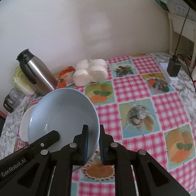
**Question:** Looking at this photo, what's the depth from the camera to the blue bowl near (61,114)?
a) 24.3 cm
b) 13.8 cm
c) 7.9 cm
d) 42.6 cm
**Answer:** b

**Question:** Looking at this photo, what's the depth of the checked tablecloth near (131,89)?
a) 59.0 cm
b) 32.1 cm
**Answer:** b

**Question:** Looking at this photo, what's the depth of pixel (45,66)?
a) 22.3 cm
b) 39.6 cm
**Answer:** b

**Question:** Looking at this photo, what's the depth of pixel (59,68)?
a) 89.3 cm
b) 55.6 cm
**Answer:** b

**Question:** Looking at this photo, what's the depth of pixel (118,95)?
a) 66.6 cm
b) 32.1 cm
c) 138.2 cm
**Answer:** b

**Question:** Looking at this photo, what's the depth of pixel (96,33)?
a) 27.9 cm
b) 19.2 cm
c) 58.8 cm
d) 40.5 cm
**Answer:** d

